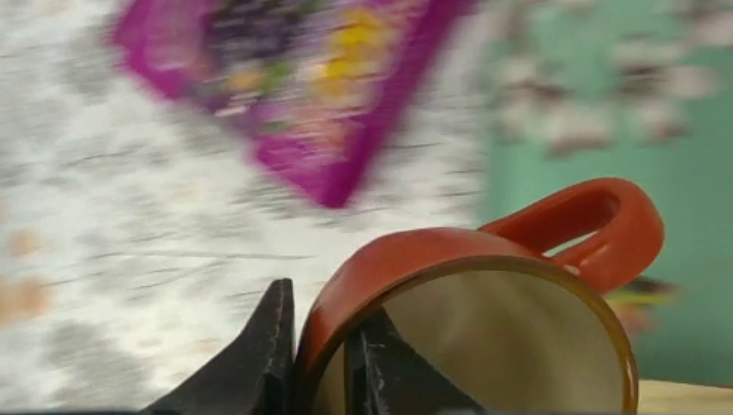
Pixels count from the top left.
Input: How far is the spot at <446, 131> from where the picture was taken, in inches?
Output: It's roughly 13.3in from the lens.
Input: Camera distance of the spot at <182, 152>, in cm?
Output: It's about 39.2cm away.
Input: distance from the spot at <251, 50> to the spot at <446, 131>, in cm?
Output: Looks like 10.9cm.
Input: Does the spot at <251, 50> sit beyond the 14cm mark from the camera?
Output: yes
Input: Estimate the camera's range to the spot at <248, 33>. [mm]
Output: Close to 290mm.
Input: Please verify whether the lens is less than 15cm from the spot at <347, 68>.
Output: no
